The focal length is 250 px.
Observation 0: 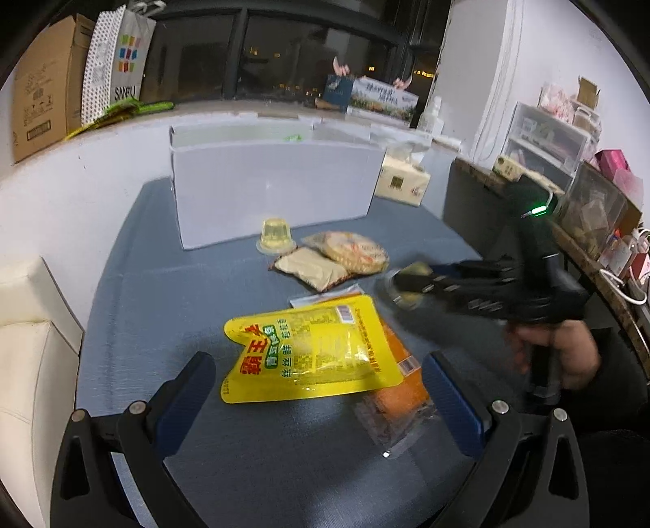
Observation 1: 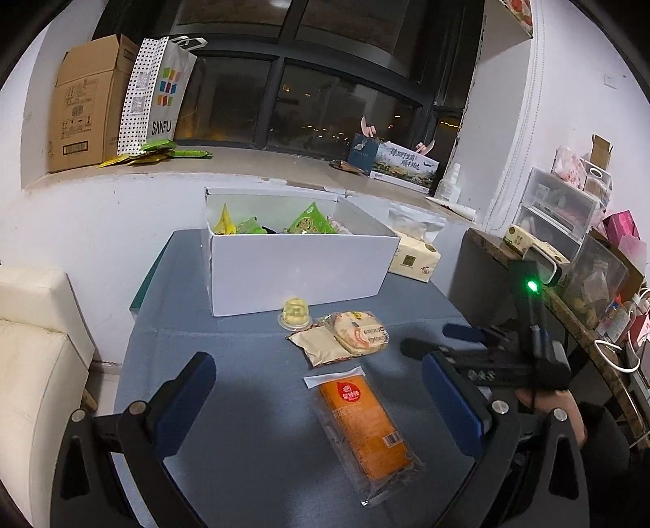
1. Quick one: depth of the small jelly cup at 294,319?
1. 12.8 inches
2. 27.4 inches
1
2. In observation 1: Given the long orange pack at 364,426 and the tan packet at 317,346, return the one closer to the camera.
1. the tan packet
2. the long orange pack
2
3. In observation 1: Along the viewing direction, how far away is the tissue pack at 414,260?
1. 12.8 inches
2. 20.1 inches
2
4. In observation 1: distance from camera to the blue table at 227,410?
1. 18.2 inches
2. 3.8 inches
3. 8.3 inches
3
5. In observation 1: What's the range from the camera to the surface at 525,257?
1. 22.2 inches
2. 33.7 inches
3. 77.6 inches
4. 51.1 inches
1
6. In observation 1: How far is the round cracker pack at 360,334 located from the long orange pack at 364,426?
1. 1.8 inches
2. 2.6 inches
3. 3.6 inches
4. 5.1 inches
4
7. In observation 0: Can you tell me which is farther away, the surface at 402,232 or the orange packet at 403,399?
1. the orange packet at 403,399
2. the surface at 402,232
2
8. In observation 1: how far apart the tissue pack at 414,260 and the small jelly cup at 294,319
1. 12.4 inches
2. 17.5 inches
1
